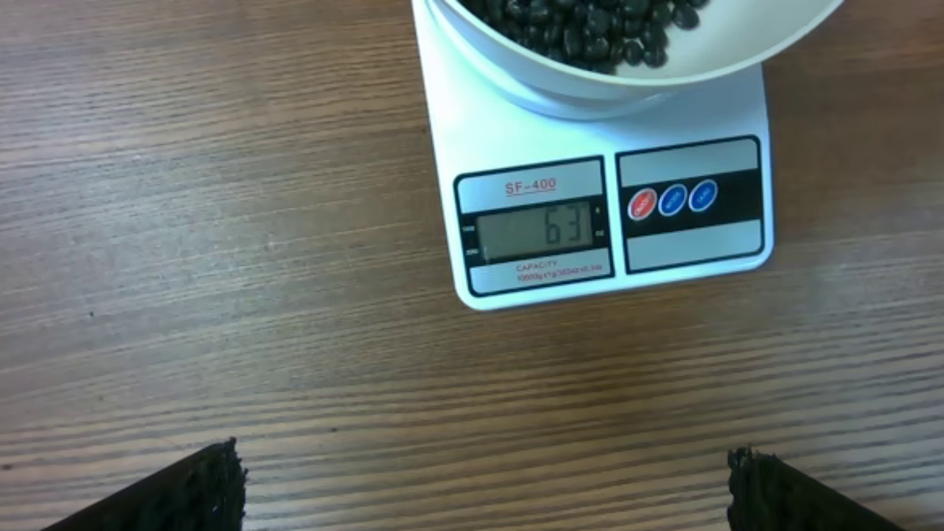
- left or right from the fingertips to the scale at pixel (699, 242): right
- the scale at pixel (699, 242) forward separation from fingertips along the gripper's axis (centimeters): 16
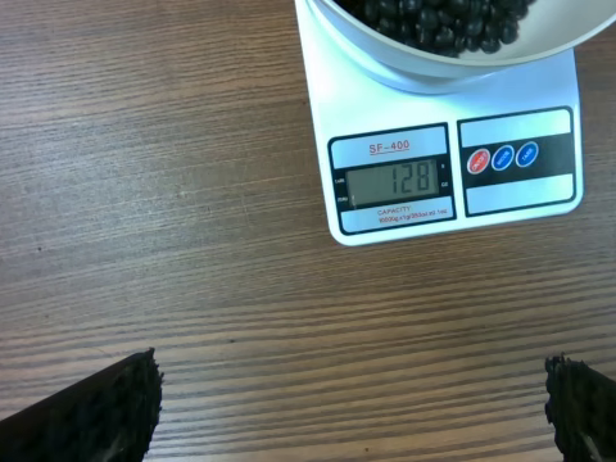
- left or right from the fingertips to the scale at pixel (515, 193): right
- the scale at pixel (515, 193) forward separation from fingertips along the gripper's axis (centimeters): 16
